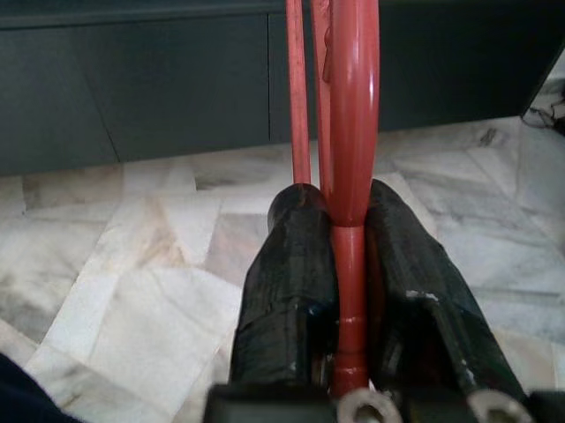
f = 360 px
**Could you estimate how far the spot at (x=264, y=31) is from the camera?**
73.0 centimetres

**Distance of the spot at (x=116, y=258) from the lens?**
98.0 centimetres

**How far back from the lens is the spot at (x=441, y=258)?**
6.3 centimetres

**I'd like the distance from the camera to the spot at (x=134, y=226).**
106.4 centimetres

